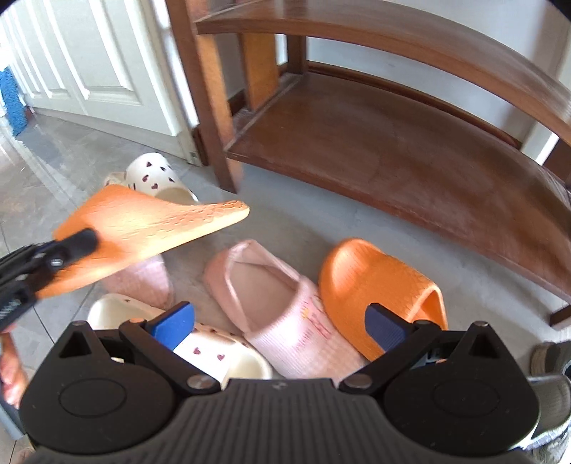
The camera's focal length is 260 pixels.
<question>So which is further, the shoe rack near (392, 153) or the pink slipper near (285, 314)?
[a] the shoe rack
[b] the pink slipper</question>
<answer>[a] the shoe rack</answer>
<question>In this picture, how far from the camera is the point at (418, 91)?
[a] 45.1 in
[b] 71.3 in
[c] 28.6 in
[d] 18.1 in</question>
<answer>[d] 18.1 in</answer>
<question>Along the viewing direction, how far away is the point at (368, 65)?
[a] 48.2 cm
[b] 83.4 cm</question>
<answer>[a] 48.2 cm</answer>
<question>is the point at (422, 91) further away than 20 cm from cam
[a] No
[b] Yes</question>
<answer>[b] Yes</answer>
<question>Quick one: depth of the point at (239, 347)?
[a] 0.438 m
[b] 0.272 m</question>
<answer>[b] 0.272 m</answer>
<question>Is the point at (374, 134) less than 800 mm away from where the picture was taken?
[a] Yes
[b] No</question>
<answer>[a] Yes</answer>
